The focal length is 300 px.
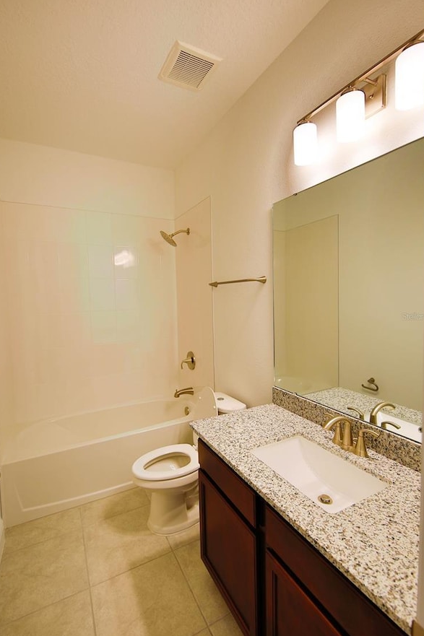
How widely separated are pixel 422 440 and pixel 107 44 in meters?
2.05

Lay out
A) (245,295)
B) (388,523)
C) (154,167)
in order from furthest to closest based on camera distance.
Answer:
(154,167) > (245,295) > (388,523)

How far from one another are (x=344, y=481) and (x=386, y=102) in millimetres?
1405

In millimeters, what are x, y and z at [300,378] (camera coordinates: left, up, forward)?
(-471, -324, 1599)

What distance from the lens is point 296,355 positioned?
1.63 meters

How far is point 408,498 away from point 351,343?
1.98ft

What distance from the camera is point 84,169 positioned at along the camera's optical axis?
8.60 feet

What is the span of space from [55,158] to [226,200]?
1567 mm

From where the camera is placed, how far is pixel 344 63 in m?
1.25

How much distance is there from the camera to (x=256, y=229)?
184cm

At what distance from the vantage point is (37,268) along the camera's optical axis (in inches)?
98.2

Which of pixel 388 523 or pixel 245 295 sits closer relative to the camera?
pixel 388 523

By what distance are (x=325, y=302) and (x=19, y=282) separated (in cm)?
235

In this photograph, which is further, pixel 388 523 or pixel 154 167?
pixel 154 167

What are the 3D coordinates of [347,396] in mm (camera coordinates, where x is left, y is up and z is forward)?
(-602, -350, 1335)

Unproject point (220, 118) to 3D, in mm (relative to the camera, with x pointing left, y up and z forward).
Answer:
(-62, 1441, 2134)

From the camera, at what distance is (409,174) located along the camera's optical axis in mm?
1049

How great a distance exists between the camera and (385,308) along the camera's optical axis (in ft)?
3.81

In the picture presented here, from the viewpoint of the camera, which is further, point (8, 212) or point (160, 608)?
point (8, 212)

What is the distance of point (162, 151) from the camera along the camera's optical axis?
261 cm

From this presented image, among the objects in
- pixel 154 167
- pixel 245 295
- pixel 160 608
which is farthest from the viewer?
pixel 154 167

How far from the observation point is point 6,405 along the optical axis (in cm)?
219

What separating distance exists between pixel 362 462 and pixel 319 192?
3.81 feet
